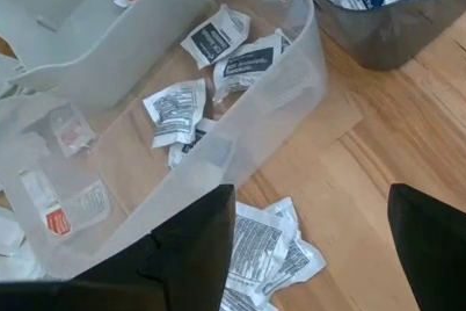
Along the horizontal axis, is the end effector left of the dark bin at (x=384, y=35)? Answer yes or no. Yes
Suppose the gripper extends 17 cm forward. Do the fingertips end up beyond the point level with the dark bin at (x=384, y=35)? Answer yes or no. Yes
